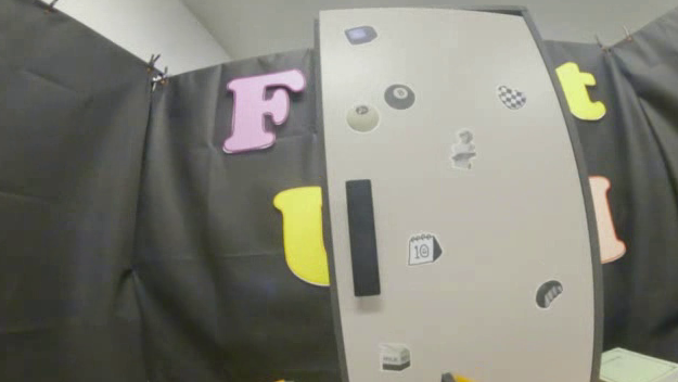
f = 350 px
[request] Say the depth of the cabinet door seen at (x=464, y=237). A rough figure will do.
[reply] 17 in, roughly.
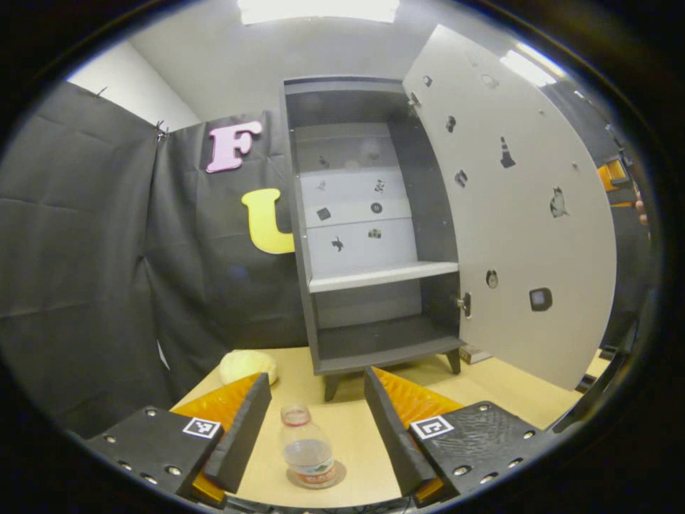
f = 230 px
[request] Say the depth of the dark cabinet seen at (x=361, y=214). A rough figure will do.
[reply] 29 in, roughly.
